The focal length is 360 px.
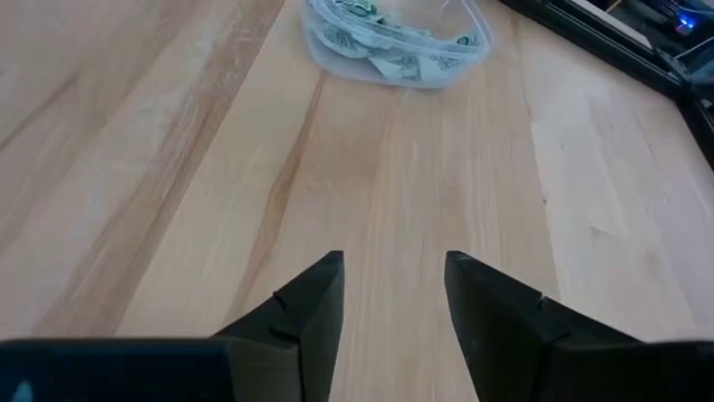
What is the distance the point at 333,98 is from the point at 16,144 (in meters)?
0.162

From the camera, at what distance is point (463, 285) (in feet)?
0.299

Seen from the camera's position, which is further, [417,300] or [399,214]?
[399,214]

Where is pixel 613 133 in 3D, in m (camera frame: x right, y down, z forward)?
(0.269, -0.075, 0.385)

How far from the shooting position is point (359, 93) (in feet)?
0.838

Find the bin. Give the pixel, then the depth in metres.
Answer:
(389, 40), 0.247 metres

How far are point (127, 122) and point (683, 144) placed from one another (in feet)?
1.926

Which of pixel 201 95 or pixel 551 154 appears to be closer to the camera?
pixel 201 95

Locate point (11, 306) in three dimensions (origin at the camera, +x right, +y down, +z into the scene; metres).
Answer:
(-0.123, 0.036, 0.127)

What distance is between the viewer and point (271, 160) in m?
0.199

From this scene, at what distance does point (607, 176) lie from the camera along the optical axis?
0.335 metres

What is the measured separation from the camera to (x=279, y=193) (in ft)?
0.627

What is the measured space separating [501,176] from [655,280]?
15.2 centimetres

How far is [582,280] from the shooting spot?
0.251 metres

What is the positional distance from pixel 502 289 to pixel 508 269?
0.164m

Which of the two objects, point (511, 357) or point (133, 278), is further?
point (133, 278)

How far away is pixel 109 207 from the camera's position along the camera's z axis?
0.155 meters

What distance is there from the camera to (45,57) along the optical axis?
177mm
